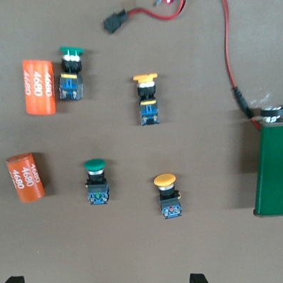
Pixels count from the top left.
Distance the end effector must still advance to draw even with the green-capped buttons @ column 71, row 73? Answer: 28.6 cm
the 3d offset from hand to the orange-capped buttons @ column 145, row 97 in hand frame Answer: 4.0 cm right / 16.1 cm up / 29.0 cm forward
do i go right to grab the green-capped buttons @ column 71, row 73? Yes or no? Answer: no
